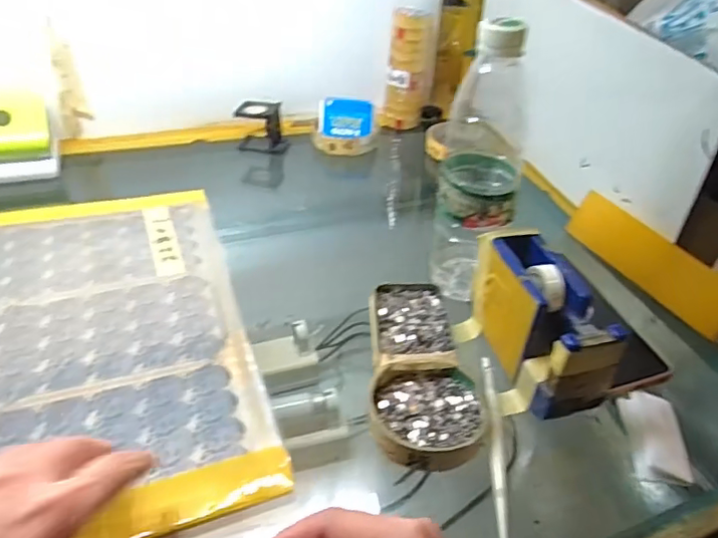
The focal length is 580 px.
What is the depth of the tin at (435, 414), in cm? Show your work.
Edge pixels: (371, 419), (486, 419)
Actual size ≈ 7.7 cm
Apparent size = 486 − 371 = 115 px
Distance from the camera = focal length × actual size ÷ apparent size = 580 × 7.7 ÷ 115 = 38.8 cm
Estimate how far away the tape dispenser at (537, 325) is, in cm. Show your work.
Edge pixels: (537, 233), (538, 417)
Actual size ≈ 13.5 cm
Apparent size = √((538 − 537)² + (417 − 233)²) = 184 px
Distance from the camera = focal length × actual size ÷ apparent size = 580 × 13.5 ÷ 184 = 42.6 cm
